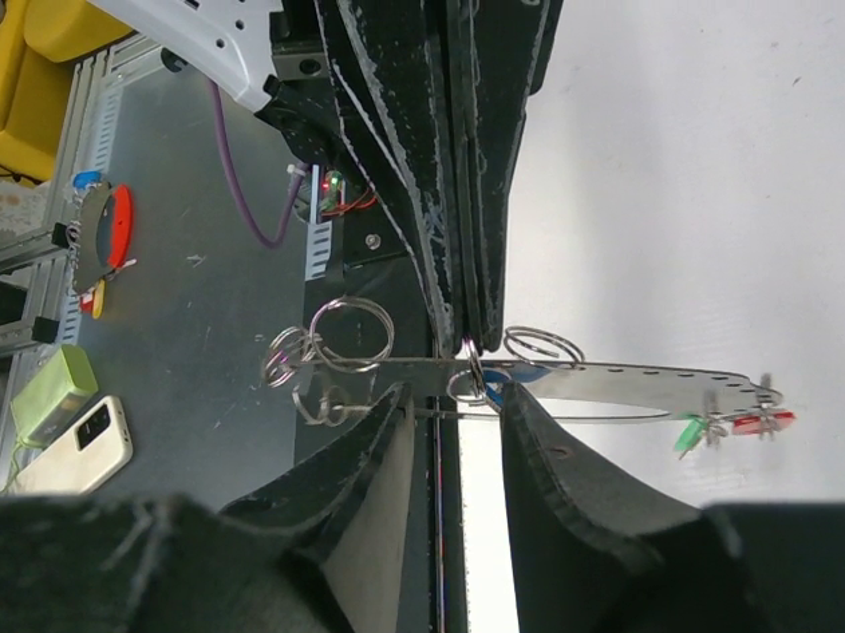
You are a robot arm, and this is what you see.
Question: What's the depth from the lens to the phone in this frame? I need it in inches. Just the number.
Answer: 23.3

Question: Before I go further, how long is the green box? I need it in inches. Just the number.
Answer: 4.5

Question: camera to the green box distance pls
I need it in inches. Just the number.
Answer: 24.1

